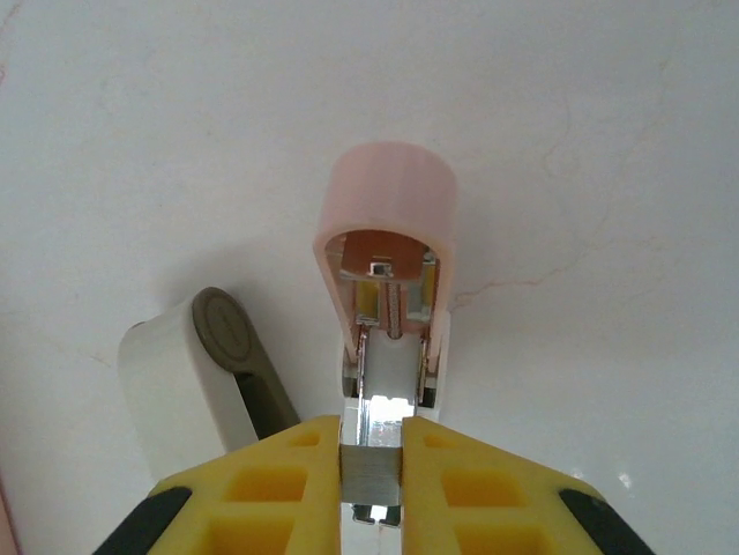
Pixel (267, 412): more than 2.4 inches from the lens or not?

yes

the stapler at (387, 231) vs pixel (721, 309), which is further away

pixel (721, 309)

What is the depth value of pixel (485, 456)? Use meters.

0.074 meters

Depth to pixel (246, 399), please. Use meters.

0.130 meters

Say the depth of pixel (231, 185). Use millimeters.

138 millimeters

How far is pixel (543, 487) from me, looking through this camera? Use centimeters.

6.4 centimeters

